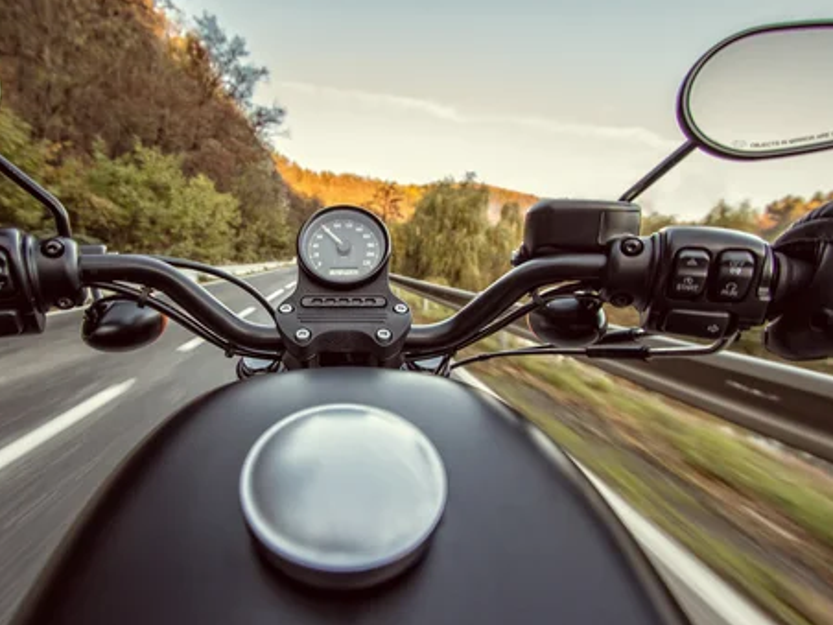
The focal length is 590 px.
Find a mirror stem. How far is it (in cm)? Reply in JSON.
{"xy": [26, 187], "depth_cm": 45.6}
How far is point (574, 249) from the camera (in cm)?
47.4
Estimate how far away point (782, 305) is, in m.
0.426
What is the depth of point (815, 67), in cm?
48.0
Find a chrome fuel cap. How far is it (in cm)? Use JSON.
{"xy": [343, 495], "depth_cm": 26.2}
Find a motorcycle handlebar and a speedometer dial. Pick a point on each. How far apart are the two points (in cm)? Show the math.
Motorcycle handlebar: pixel (271, 336), depth: about 53.2 cm
Speedometer dial: pixel (343, 246), depth: about 59.7 cm
Difference in the image plane: about 11.1 cm
Depth difference = 59.7 - 53.2 = 6.5 cm
Total distance = sqrt(difference in the image plane^2 + depth difference^2) = sqrt(11.1^2 + 6.5^2) = 12.9 cm
